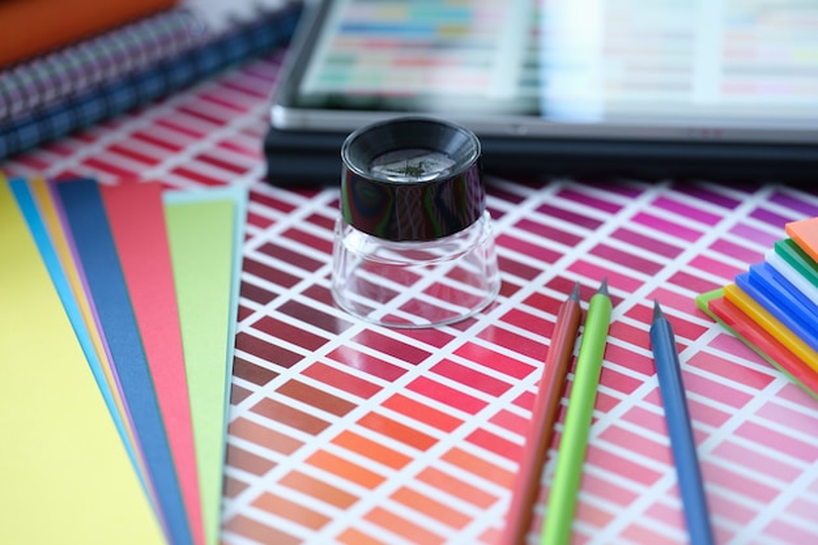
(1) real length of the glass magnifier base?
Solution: 4.4 centimetres.
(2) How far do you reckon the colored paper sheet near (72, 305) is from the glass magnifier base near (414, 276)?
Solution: 9.2 centimetres.
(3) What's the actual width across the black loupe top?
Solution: 3.5 centimetres.
